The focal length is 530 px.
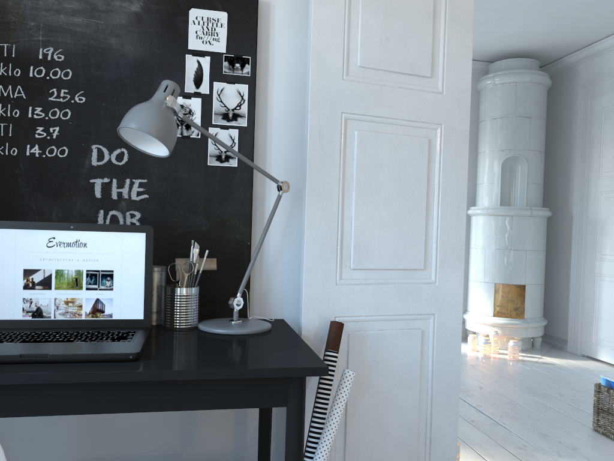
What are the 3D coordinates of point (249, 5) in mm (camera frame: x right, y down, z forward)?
(-203, -833, 1886)

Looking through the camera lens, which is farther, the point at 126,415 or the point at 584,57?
the point at 584,57

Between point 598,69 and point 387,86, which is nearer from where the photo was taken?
point 387,86

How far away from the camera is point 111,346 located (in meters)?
1.28

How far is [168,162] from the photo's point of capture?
1.84 m

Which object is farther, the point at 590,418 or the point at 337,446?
the point at 590,418

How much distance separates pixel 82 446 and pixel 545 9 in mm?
4221

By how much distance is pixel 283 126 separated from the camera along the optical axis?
1978 millimetres

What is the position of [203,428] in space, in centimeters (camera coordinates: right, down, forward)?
(-38, 69, 195)

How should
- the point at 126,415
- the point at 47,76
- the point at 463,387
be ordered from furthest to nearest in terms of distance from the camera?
the point at 463,387 → the point at 126,415 → the point at 47,76

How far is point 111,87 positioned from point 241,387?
114cm

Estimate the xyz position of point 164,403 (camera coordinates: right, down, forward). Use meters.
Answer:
(-0.32, 0.37, 1.21)

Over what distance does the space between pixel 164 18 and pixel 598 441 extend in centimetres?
291

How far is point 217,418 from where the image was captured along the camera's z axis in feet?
6.43

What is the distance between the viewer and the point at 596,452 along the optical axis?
8.77 feet

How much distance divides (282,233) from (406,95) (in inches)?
26.9

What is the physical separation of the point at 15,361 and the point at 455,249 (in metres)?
1.51

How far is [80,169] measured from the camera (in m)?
1.78

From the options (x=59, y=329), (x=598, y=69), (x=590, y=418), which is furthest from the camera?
(x=598, y=69)

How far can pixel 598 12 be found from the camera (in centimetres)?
409

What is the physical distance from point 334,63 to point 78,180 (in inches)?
37.7

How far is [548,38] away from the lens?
466 cm

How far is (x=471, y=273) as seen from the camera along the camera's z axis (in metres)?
5.19
